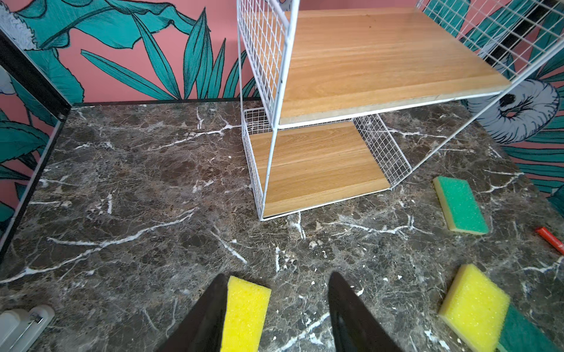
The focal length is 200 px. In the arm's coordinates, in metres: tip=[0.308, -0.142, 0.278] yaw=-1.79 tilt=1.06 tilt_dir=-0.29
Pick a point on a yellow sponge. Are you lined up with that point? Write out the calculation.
Yellow sponge: at (244, 317)
Where the gripper would land if lowered straight down: (254, 304)
Gap right in the picture ≈ -0.014 m
Gap up in the picture ≈ -0.015 m
Picture right, in the arm's axes = (cos(yaw), sin(yaw)) = (cos(-1.79), sin(-1.79)) = (-0.217, -0.976)
Picture up, in the arm's axes = (-sin(yaw), cos(yaw)) = (0.976, -0.217)
Move = gap right · picture right + gap up · picture up = -0.014 · (-0.217, -0.976) + (-0.015) · (0.976, -0.217) = (-0.012, 0.017) m
Goal = tip + move = (0.308, -0.142) + (-0.012, 0.017) = (0.296, -0.125) m
Length of the move = √((-0.012)² + 0.017²) = 0.021 m
Lined up (within 0.02 m)? 0.021 ≥ 0.02, so no
